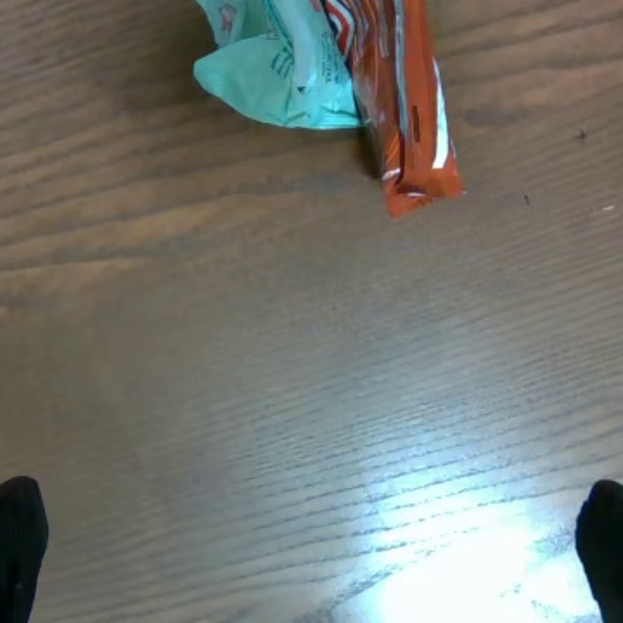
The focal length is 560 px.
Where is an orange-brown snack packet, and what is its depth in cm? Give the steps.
Location: (400, 132)
Endpoints: (359, 109), (440, 84)
Apparent span = sqrt((440 - 359)^2 + (109 - 84)^2) = 85 px
Physical span ≈ 3.5 cm
Depth = focal length * physical span / apparent span = 560 * 3.5 / 85 = 23.1 cm
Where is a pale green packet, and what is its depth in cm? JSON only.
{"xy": [274, 71], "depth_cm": 22.3}
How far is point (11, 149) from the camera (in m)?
0.272
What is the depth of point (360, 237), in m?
0.267
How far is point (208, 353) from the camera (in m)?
0.274
